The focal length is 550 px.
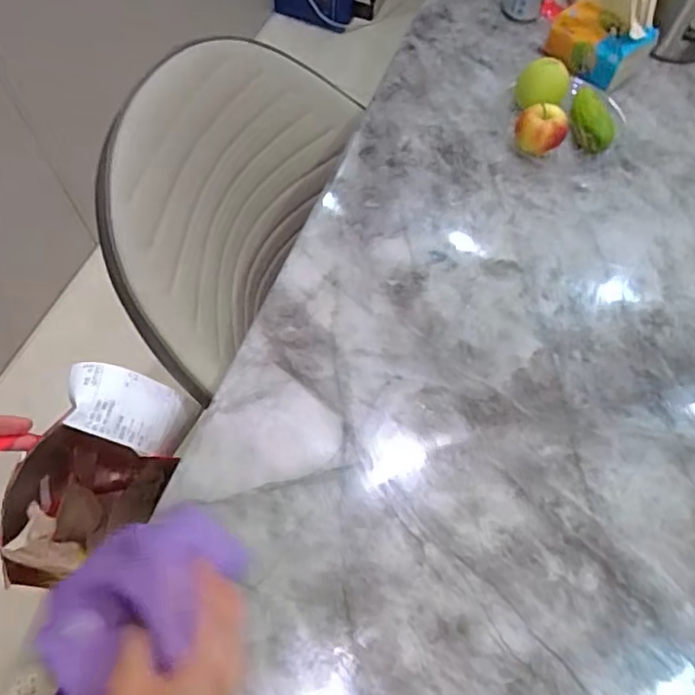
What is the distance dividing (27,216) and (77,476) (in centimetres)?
80.4

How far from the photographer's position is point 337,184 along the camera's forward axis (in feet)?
2.491

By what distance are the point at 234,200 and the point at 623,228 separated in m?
0.529

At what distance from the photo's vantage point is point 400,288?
0.674 m

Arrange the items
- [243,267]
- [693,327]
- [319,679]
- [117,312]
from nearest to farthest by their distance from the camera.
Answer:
[319,679] < [693,327] < [243,267] < [117,312]

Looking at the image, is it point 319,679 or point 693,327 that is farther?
point 693,327

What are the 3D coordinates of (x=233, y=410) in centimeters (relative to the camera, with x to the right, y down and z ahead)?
(-12.3, 6.8, 59.0)

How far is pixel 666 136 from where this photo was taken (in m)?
0.830

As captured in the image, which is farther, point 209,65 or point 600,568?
point 209,65

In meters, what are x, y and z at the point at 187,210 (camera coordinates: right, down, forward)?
(-0.196, -0.168, 0.671)

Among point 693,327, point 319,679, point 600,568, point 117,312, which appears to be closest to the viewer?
point 319,679

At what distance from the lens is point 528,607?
512 millimetres

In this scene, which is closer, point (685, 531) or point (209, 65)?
point (685, 531)

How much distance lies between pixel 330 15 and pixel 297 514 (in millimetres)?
2055

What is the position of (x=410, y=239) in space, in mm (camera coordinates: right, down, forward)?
(81, -140, 709)

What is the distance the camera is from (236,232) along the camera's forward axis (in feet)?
2.504

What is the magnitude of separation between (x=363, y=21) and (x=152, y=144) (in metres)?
1.887

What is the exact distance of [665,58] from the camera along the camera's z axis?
91.3cm

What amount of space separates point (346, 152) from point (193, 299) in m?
0.310

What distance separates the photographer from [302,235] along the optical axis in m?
0.735

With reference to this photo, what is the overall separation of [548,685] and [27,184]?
1401 millimetres

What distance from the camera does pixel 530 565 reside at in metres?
0.531

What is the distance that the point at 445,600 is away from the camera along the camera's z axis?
1.685ft
